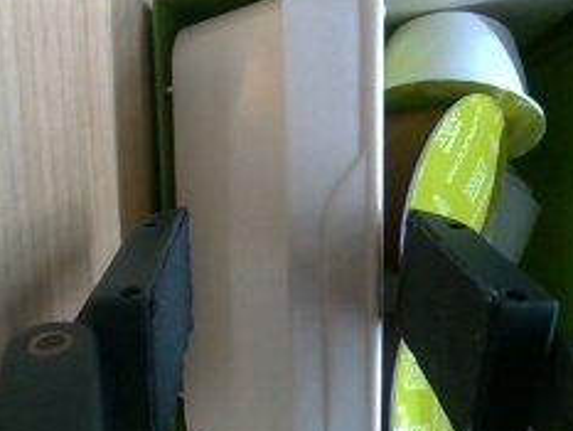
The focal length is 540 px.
Find the distance between the pods @ (446,181) and the camera.
Answer:
I'd estimate 13.0 cm.
The point at (311,338) farther than the point at (1,190) by?
Answer:
About 2.2 cm further away.
How far from the camera would you say the point at (335,176) is?
Answer:
Looks like 10.6 cm.
Does the point at (534,205) sit beyond the 10 cm mark from the camera? Write 1 for yes and 0 for no.
Answer:
1
Give the depth of the point at (497,18) relative to the camera.
Answer:
Somewhere near 15.4 cm.
Distance between the point at (1,190) and the pods @ (446,181) please
Answer:
Just about 9.6 cm.
